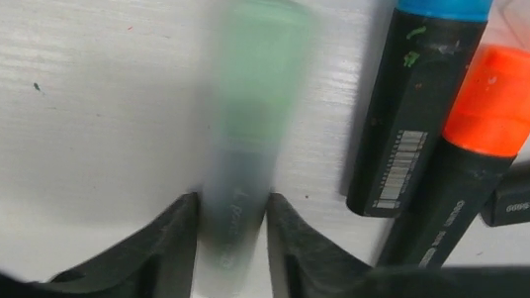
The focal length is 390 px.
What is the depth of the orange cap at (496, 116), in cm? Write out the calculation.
Actual size ~ 3.3 cm
Opposite edges: (480, 153), (525, 52)
Size in pixels = sqrt((525 - 480)**2 + (153 - 52)**2) = 111 px
Depth = focal length * actual size / size in pixels = 390 * 3.3 / 111 = 11.6 cm
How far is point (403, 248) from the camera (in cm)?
15.3
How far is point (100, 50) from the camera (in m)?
0.119
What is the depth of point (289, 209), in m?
0.121
